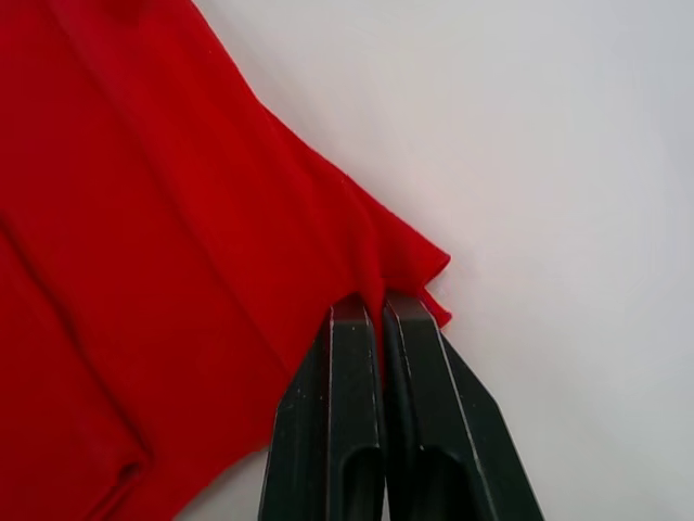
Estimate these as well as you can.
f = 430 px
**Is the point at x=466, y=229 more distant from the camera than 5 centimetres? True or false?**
true

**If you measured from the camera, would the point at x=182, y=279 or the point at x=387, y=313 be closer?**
point at x=387, y=313

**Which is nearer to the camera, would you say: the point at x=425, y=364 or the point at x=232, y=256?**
point at x=425, y=364

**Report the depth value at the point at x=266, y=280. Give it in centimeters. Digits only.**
10.3

